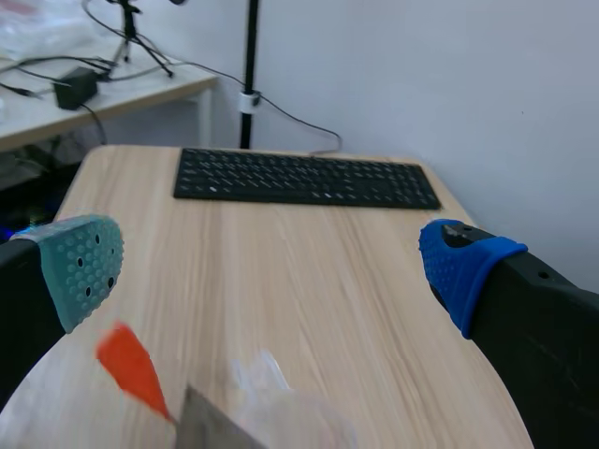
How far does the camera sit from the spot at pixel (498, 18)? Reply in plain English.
The distance from the camera to the spot at pixel (498, 18) is 22in.
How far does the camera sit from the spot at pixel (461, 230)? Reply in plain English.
The distance from the camera to the spot at pixel (461, 230) is 4in.
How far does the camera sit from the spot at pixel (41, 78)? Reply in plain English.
The distance from the camera to the spot at pixel (41, 78) is 28in.
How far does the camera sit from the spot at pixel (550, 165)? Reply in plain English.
The distance from the camera to the spot at pixel (550, 165) is 24in.
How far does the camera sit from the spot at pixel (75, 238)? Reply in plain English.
The distance from the camera to the spot at pixel (75, 238) is 4in.
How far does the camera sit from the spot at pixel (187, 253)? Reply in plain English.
The distance from the camera to the spot at pixel (187, 253) is 17in.
